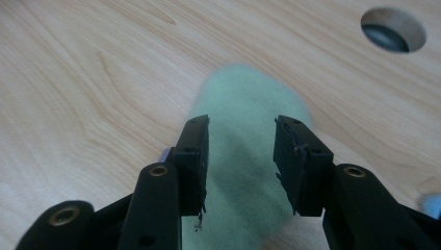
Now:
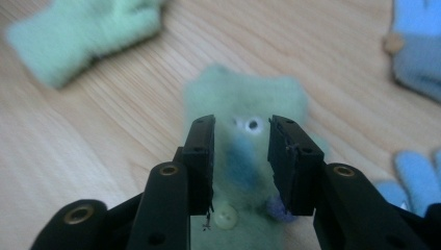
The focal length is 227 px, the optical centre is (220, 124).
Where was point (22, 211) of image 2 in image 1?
out of view
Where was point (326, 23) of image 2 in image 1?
out of view
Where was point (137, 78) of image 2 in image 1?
out of view
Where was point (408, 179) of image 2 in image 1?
out of view
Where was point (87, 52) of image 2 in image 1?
out of view
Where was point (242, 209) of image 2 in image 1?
moved
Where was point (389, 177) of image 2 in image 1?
out of view
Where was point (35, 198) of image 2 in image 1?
out of view
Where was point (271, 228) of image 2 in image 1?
moved
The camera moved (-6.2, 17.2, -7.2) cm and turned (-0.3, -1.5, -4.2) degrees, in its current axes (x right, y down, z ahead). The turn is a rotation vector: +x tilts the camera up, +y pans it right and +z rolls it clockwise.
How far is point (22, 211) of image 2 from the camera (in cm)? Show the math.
In image 1: out of view, so can't triangulate
Depth ~ 12.2 cm
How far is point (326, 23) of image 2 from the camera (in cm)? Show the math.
In image 1: out of view, so can't triangulate
Depth ~ 17.7 cm
